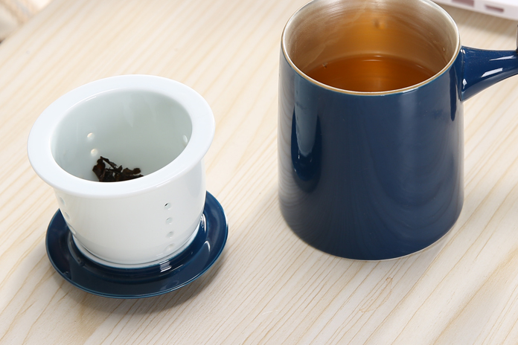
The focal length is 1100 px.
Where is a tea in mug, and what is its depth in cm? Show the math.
Pixel: (371, 73)
Opposite edges: (307, 73), (436, 72)
Span in the image = √((436 − 307)² + (73 − 72)²) = 129 px
True span ≈ 6.2 cm
Distance from the camera = focal length × true span / span in the image = 1100 × 6.2 / 129 = 52.9 cm
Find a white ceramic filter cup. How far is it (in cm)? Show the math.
Pixel: (130, 143)
Opposite edges: (111, 78), (145, 265)
Span in the image = √((145 − 111)² + (265 − 78)²) = 190 px
True span ≈ 8.7 cm
Distance from the camera = focal length × true span / span in the image = 1100 × 8.7 / 190 = 50.4 cm
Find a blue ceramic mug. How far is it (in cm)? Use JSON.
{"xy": [392, 117], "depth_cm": 47.5}
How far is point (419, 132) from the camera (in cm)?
48.3
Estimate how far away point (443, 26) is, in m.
0.499
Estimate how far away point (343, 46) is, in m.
0.531
